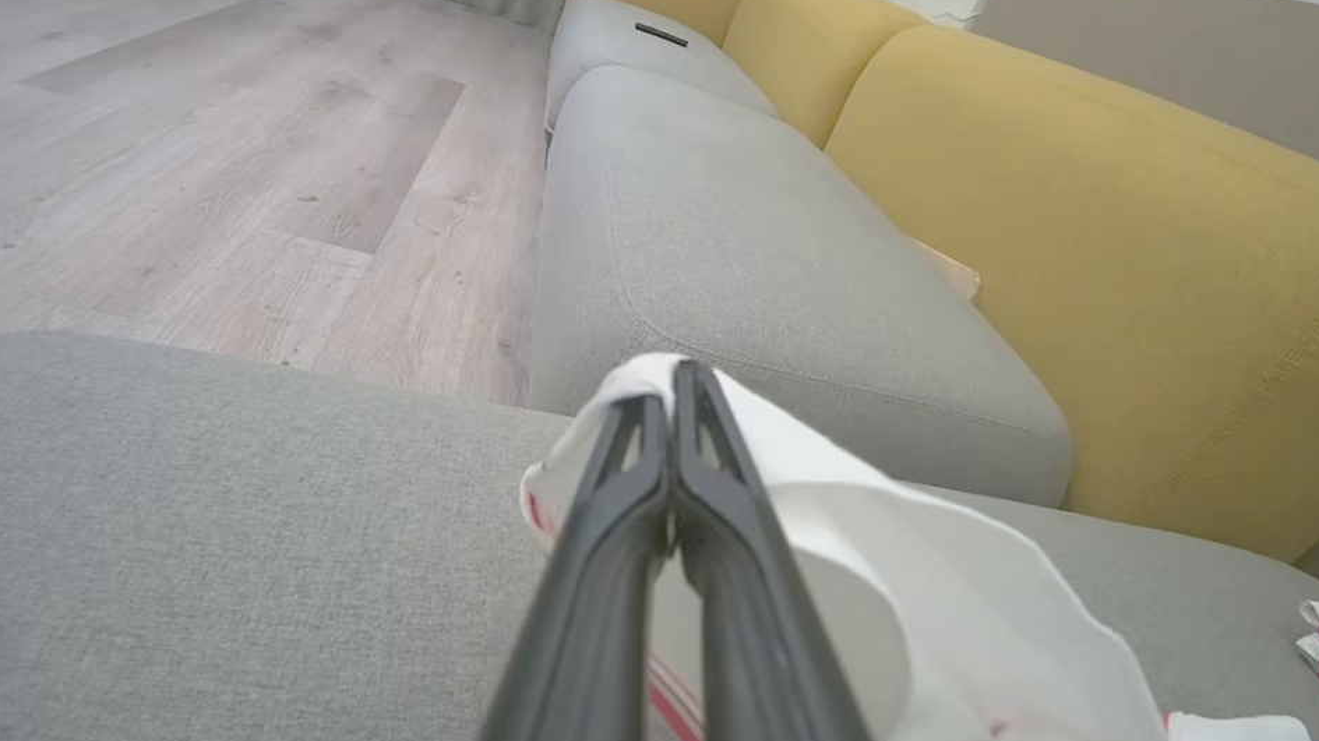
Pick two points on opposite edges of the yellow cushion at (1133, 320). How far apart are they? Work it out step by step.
Physical size ≈ 45.3 cm
Edges: (1076, 464), (1213, 121)
Apparent size = sqrt((1213 - 1076)^2 + (464 - 121)^2) = 369 px
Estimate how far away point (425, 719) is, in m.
0.23
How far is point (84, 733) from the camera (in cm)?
19.1
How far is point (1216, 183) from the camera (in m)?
0.73
